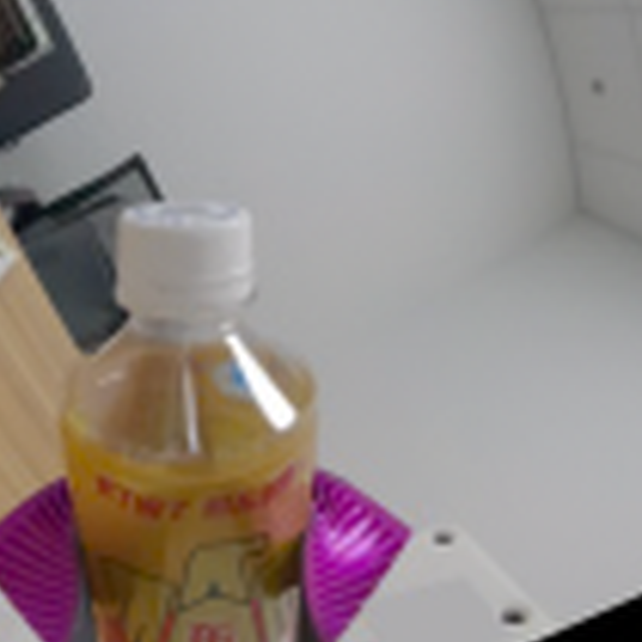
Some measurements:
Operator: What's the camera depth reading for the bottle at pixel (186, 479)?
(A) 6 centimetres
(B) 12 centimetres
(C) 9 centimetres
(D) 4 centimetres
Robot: C
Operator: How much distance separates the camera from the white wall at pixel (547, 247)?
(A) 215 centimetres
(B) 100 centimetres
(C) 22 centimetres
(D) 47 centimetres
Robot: A
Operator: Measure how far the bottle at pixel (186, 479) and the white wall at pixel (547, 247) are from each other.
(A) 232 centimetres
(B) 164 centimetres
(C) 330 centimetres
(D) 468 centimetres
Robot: A
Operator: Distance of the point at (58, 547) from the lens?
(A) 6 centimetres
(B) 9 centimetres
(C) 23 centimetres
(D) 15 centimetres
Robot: B
